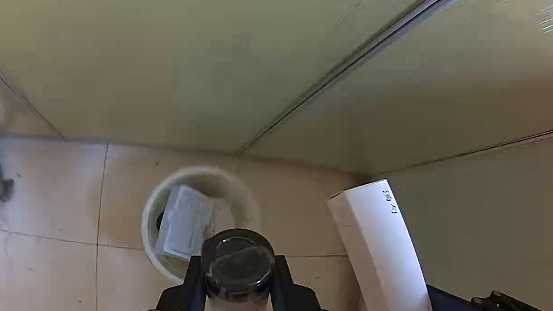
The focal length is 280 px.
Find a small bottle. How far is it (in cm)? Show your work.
Location: (237, 259)
Edges: (206, 287), (269, 287)
Apparent size = 269 - 206 = 63 px
Physical size ≈ 2.4 cm
Depth = focal length * physical size / apparent size = 280 * 2.4 / 63 = 10.7 cm
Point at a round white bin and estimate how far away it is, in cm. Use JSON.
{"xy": [212, 182], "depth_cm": 44.1}
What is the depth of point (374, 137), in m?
0.411
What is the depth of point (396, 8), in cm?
14.5
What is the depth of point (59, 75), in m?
0.266
